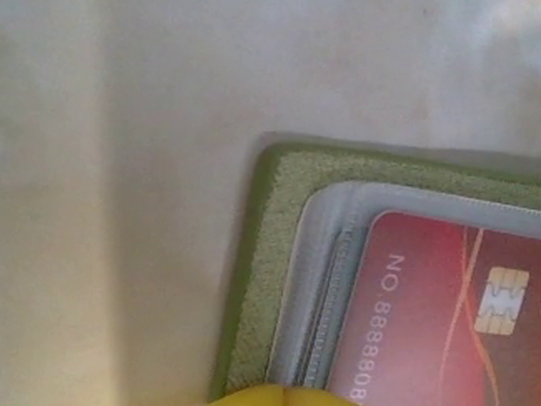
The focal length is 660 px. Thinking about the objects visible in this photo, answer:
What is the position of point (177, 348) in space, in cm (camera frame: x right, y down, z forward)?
(-1.2, 1.9, 8.7)

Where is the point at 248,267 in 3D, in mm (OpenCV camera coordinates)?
(-3, 9, 89)

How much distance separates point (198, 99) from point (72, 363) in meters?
0.035

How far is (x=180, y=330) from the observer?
0.284 ft

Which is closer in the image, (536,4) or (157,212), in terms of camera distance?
(157,212)

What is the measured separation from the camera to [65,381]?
0.261 ft

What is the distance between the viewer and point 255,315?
9.0cm

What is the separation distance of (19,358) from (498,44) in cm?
8.4

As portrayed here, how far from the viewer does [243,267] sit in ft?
0.291

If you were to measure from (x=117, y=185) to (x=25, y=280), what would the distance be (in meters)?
0.015

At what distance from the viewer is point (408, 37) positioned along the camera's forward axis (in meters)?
0.094

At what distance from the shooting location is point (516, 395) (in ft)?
0.366

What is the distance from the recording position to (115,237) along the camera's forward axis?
78 millimetres

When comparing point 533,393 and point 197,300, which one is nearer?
point 197,300

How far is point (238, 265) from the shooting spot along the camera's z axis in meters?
0.089

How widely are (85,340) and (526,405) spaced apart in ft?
0.252
